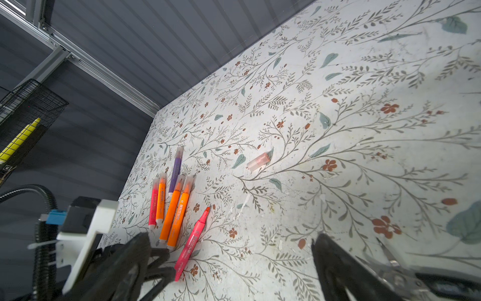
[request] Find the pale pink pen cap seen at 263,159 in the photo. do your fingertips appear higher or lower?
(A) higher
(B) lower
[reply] (B) lower
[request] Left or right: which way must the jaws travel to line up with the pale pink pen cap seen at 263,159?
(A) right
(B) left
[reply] (A) right
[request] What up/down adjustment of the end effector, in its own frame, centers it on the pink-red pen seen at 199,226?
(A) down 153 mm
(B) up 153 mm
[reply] (A) down 153 mm
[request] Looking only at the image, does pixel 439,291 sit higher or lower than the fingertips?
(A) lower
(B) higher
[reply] (A) lower
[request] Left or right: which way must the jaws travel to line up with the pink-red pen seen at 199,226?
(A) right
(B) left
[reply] (B) left
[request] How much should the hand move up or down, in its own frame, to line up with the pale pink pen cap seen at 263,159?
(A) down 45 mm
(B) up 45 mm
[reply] (A) down 45 mm
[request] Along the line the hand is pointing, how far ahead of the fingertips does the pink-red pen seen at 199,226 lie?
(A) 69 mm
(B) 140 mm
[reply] (B) 140 mm
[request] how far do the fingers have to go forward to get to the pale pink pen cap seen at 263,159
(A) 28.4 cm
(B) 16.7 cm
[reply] (B) 16.7 cm
